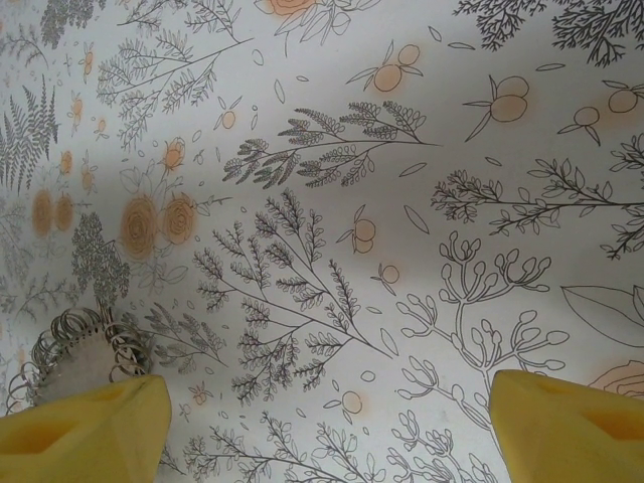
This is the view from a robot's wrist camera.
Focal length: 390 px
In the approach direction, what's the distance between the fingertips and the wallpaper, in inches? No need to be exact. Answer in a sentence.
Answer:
Along the gripper's pointing direction, the wallpaper lies ahead of the fingertips by 3 inches.
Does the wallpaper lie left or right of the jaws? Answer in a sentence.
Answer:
Compared with the jaws, the wallpaper is off to the right.
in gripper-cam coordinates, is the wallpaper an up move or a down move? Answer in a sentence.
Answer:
For pointing at the wallpaper, the required shift in the wrist image is up.
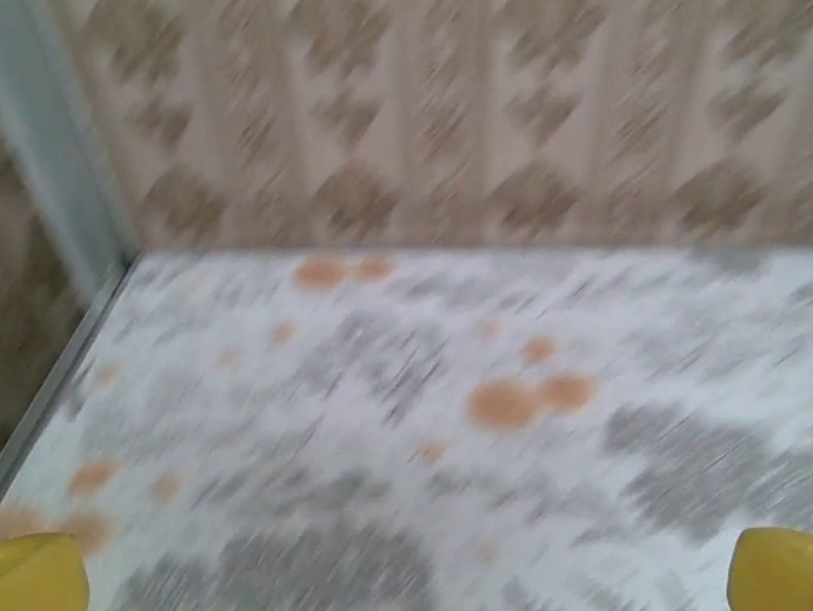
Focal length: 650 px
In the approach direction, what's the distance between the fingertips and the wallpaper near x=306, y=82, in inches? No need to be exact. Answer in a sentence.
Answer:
Along the gripper's pointing direction, the wallpaper near x=306, y=82 lies ahead of the fingertips by 17 inches.
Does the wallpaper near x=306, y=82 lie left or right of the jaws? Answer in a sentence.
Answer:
Compared with the jaws, the wallpaper near x=306, y=82 is off to the left.
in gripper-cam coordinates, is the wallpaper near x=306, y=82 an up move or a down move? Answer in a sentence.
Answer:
For pointing at the wallpaper near x=306, y=82, the required shift in the wrist image is up.
